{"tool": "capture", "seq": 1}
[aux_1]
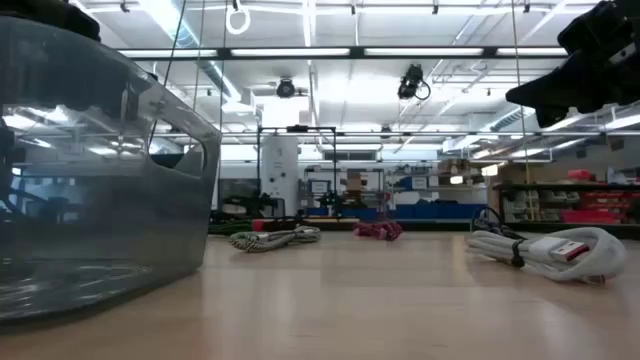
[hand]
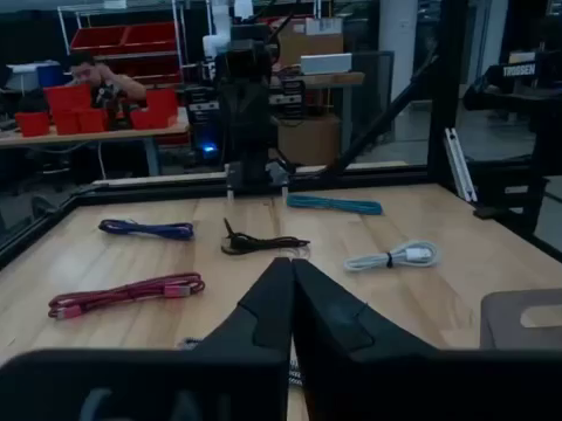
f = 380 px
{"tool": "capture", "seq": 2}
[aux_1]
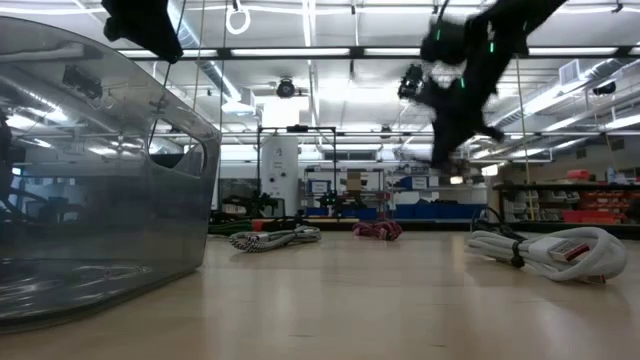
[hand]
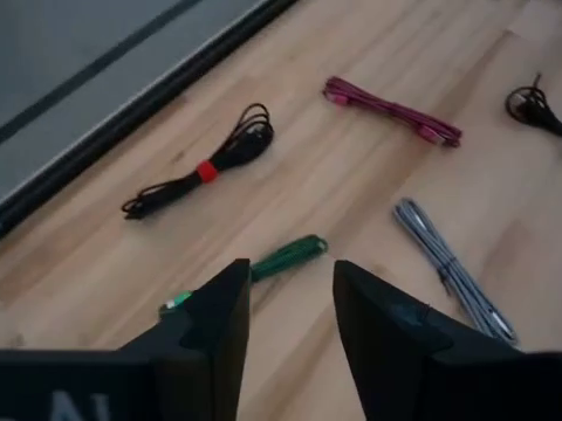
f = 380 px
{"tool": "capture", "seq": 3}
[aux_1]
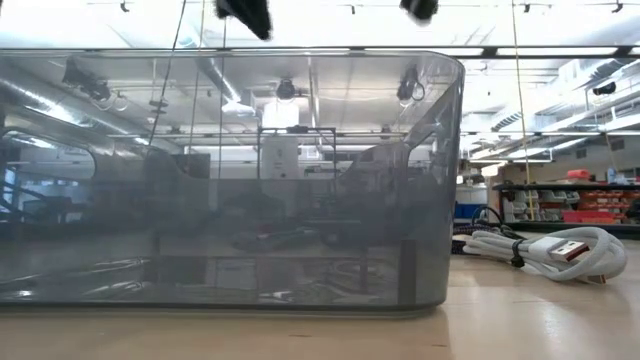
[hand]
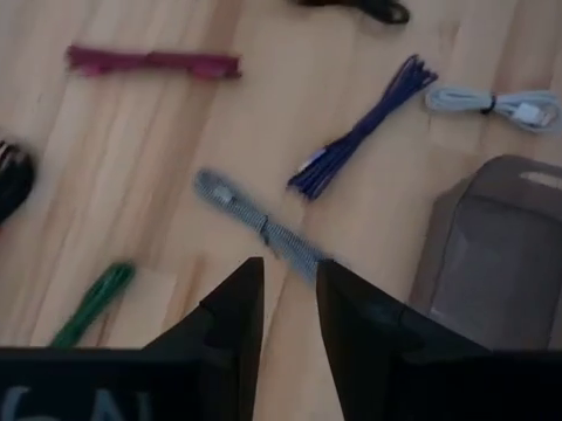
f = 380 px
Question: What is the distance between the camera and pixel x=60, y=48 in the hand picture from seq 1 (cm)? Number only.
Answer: 465

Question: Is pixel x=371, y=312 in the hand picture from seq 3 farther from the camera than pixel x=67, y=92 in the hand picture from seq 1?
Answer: no

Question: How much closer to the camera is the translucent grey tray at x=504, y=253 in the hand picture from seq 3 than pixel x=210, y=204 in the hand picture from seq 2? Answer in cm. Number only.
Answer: 6

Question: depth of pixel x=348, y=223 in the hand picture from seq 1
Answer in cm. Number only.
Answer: 61

